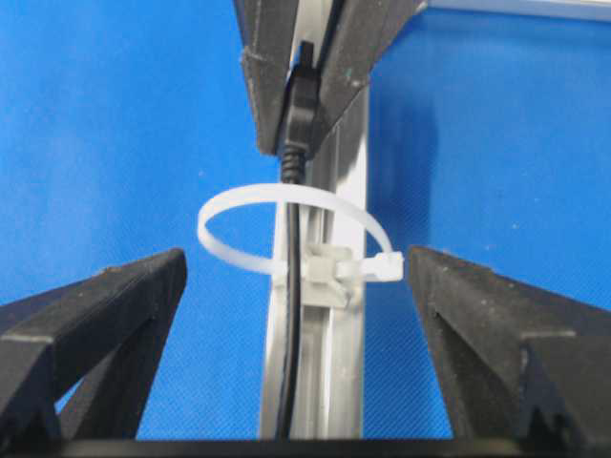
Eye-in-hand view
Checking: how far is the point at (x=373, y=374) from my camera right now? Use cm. approximately 20.3cm
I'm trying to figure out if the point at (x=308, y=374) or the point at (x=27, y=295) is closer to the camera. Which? the point at (x=308, y=374)
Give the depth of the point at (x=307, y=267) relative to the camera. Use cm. approximately 18.0cm
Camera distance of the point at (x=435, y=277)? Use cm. approximately 13.1cm
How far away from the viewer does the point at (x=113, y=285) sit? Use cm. approximately 11.8cm
